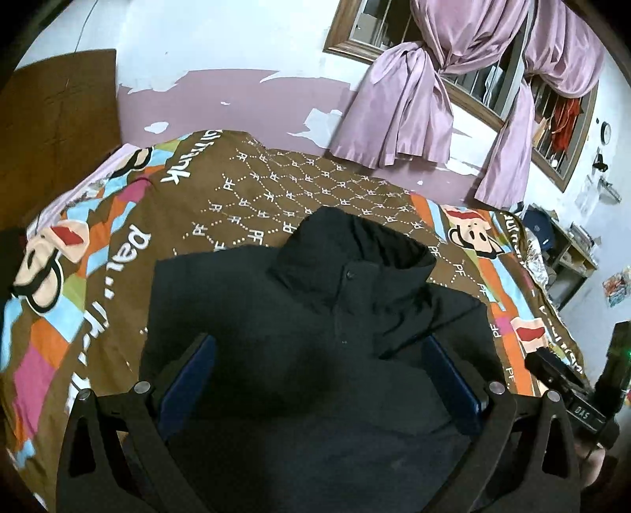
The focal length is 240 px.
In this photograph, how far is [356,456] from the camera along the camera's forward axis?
0.173 m

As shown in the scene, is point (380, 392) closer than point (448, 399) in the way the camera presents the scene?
No

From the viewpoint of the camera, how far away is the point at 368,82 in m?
0.762

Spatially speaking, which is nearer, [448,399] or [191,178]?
[448,399]

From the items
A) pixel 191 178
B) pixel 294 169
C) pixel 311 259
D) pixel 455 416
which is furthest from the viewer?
pixel 294 169

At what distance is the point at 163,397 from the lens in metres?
0.060

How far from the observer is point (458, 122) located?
2.880 feet

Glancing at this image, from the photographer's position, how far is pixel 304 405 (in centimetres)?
21.0

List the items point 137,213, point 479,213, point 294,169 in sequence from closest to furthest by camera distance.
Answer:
point 137,213, point 294,169, point 479,213

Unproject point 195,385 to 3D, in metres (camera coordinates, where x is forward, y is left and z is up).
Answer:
(0.082, 0.050, -0.049)

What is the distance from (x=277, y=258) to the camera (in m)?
0.344

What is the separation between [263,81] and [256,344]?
1.028m

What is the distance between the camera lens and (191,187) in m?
0.535

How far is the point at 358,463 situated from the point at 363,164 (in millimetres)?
1030

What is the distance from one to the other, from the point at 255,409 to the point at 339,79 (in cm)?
111.1

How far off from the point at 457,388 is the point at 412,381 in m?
0.226

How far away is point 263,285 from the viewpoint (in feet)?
1.016

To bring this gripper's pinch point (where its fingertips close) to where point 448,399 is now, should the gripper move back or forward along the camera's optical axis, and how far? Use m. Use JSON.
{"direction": "back", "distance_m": 0.053}

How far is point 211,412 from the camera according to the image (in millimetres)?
179

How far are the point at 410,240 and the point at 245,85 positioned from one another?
0.949 meters

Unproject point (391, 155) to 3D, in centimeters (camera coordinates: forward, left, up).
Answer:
(89.7, -30.4, 45.5)

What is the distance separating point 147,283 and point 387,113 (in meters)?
0.993

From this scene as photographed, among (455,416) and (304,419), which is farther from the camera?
(304,419)

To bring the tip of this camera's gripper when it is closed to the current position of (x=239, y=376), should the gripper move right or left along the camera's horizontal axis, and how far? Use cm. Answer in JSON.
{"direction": "left", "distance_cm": 7.7}

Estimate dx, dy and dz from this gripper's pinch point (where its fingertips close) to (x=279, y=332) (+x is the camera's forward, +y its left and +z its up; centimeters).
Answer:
(13.8, 4.3, -4.0)

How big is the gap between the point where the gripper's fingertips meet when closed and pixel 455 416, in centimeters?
8.4

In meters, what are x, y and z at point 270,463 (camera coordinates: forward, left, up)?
(0.157, 0.041, -0.169)
